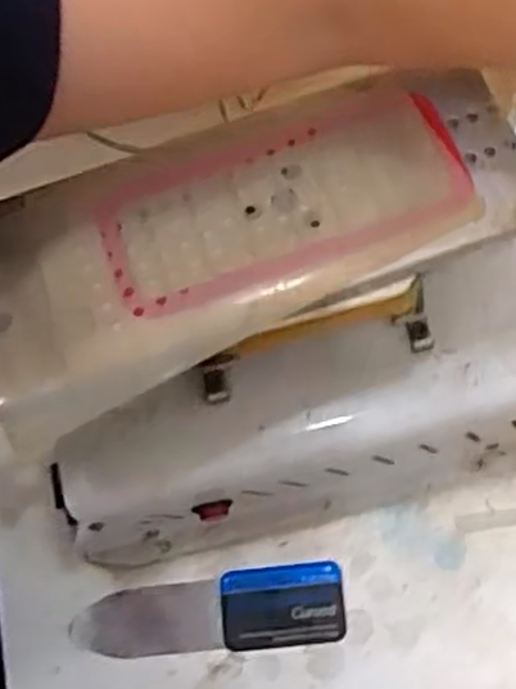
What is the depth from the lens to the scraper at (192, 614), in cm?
39.2
